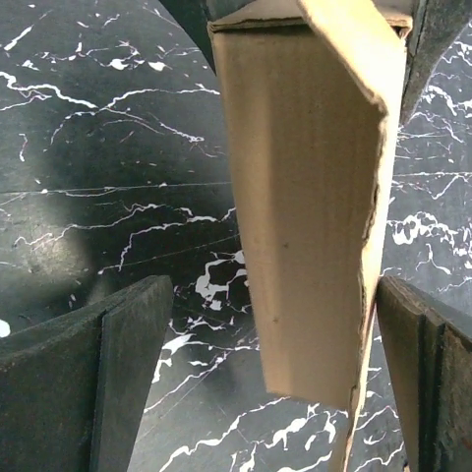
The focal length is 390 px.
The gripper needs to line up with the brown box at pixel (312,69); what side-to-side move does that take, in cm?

Close to 1.3 centimeters right.

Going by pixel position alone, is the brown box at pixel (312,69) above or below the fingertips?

The brown box at pixel (312,69) appears above the fingertips in the picture.

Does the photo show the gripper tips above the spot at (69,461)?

Yes.

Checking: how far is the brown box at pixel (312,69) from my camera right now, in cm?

That's 9.5 centimeters.

